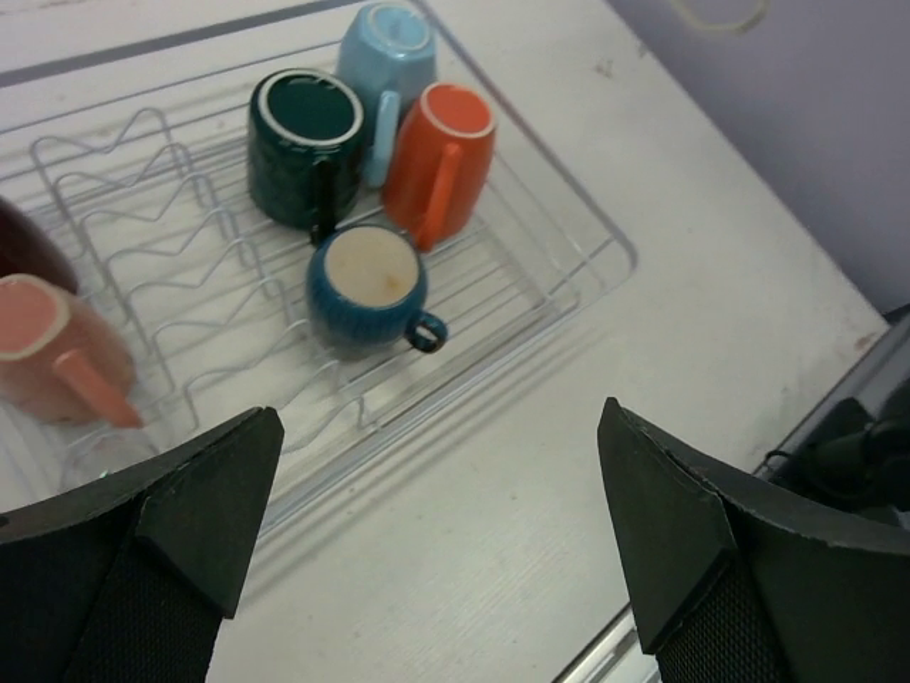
With the navy mug at (367, 285) as reference, answer right or left: where is the pinkish mug at (57, 349) in the image?
Answer:
left
Would the gripper's fingertips be past the navy mug at (367, 285) after a 50cm push forward? (Y/N)
Answer:
Y
